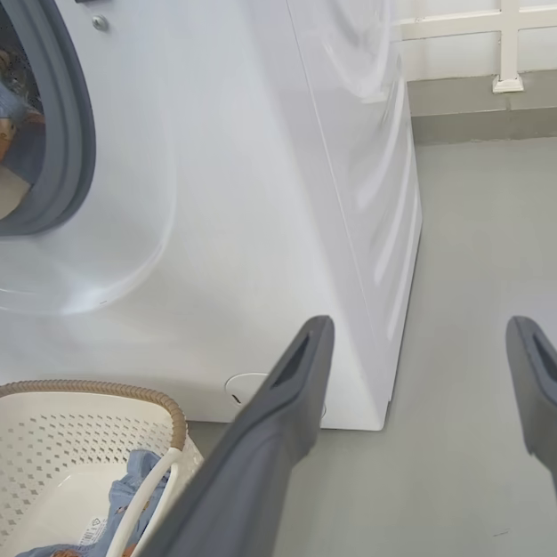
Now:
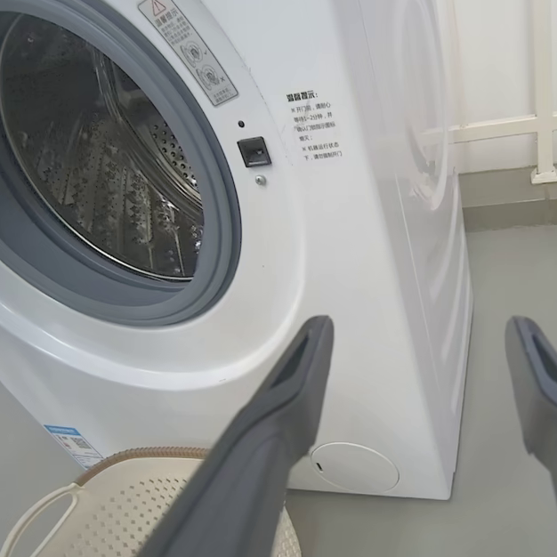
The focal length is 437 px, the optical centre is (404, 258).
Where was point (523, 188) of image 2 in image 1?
[483, 96]
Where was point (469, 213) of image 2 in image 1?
[420, 122]
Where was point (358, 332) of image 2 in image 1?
[256, 248]
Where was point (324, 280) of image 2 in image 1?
[205, 174]
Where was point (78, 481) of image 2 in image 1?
out of view
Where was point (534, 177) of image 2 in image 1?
[495, 85]
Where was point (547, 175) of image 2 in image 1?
[510, 83]
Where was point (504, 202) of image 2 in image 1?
[461, 113]
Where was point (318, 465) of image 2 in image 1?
[235, 397]
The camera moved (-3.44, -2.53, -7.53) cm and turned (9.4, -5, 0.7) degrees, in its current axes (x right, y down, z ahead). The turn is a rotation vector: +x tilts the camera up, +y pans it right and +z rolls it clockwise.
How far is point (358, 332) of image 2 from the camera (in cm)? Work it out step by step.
Same point in image 1: (256, 248)
Lens distortion: small
Without the rotation = (256, 248) rotated by (-9.4, 5, -0.7) degrees = (297, 321)
Shift in x = 297 − 358 = -61 px
Pixels from centre = 297 − 404 = -107 px
Depth = (focal length × move right − pixels from centre × move ahead) ÷ shift = (437 × (-3.44) − (-107) × (-7.53)) ÷ (-61) = (-1503.28 − 805.71) ÷ (-61) = -2308.99 ÷ (-61) = 37.9 cm
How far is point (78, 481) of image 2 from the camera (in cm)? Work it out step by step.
Same point in image 1: out of view, so can't triangulate
Depth by eye ≈ 49.4 cm
